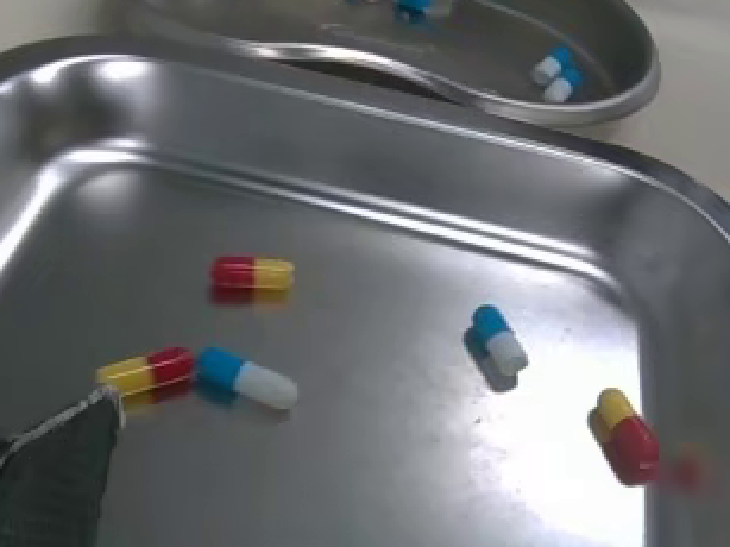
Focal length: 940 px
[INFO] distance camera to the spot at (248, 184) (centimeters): 26
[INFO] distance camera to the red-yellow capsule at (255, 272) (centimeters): 23
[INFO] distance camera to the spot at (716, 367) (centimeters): 21
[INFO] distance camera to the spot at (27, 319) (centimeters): 21
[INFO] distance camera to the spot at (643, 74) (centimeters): 29
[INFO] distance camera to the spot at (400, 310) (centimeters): 23
